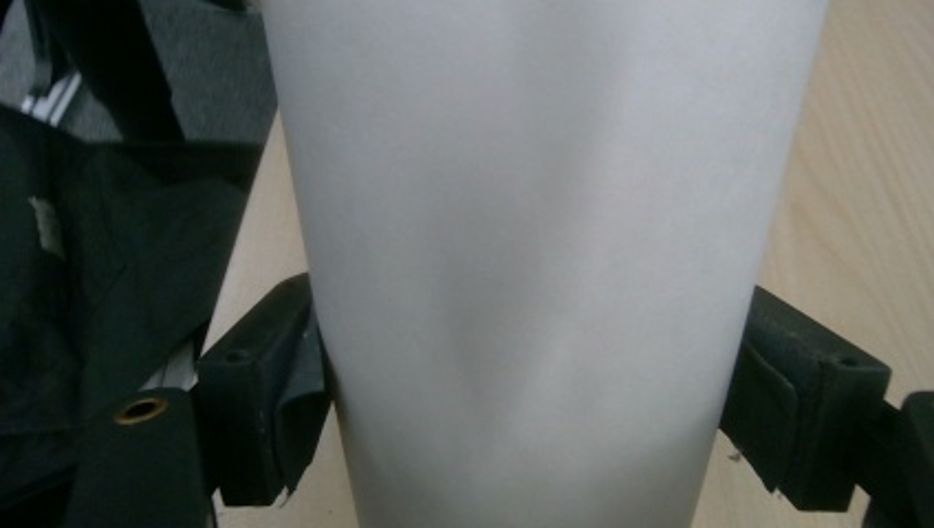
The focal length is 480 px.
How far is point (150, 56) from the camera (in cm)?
35.1
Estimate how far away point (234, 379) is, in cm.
6.3
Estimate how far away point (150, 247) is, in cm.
24.4
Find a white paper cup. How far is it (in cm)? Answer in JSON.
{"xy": [540, 240], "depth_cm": 4.9}
